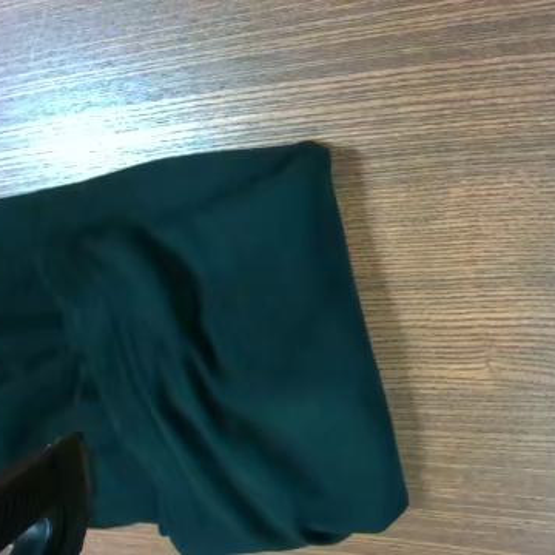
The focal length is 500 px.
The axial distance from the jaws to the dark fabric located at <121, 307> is 16 centimeters.
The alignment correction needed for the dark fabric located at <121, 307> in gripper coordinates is 12 centimeters to the left and 5 centimeters down.
